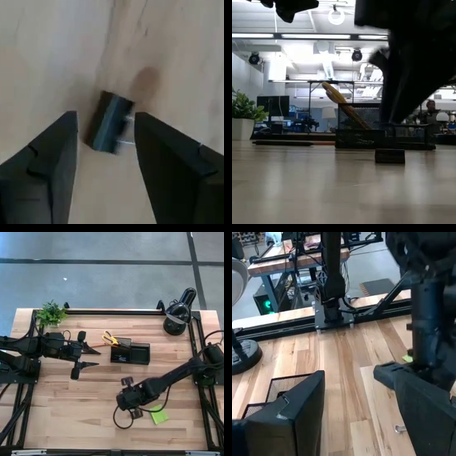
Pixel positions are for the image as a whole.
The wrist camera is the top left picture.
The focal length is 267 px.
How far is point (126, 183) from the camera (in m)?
0.155
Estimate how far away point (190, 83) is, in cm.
16.2
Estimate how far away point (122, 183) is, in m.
0.155
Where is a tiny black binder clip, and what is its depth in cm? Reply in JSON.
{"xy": [110, 123], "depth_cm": 15.3}
